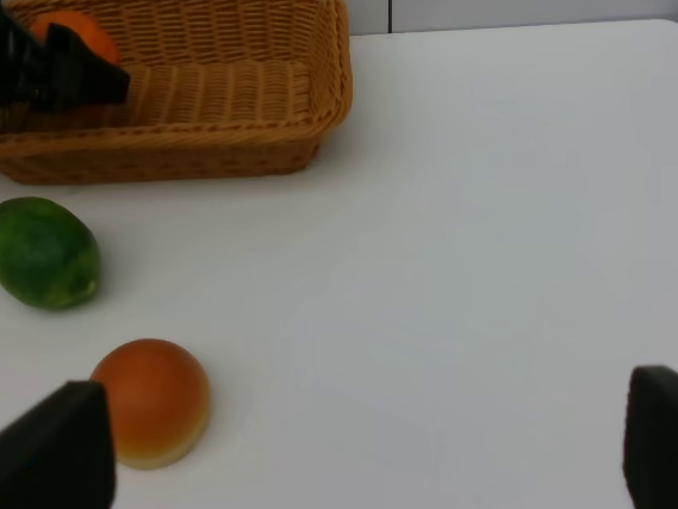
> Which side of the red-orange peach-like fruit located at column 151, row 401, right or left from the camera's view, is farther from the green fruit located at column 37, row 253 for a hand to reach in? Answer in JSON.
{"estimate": "right"}
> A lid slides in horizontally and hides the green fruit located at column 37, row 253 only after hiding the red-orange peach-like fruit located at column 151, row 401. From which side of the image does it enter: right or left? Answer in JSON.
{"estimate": "right"}
